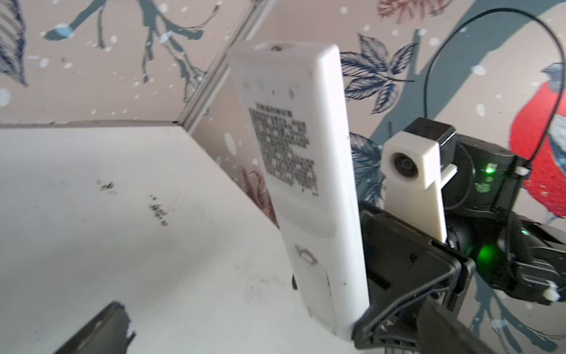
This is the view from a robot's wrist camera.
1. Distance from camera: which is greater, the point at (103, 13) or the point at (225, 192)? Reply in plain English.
That's the point at (225, 192).
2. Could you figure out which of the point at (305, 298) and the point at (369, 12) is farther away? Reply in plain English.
The point at (369, 12) is farther.
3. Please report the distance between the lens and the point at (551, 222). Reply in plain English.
Around 631 millimeters.
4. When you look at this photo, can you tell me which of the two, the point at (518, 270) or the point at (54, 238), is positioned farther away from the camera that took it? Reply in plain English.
The point at (54, 238) is the more distant one.
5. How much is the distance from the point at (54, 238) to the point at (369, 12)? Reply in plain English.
Just about 708 millimeters.
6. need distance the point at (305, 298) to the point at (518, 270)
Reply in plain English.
It comes to 209 millimeters.
